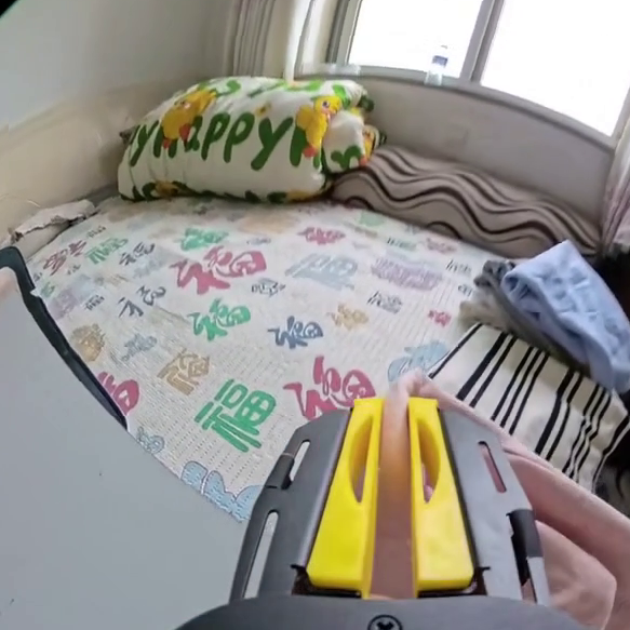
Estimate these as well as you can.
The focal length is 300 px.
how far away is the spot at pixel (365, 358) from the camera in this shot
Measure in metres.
0.493 metres
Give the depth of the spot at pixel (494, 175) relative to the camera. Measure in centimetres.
104.8 centimetres
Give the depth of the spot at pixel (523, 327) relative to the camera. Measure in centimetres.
50.2 centimetres
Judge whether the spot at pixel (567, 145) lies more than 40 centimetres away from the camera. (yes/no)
yes
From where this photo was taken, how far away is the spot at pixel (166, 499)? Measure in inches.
11.5 inches
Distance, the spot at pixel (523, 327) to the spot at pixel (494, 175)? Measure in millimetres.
868 millimetres
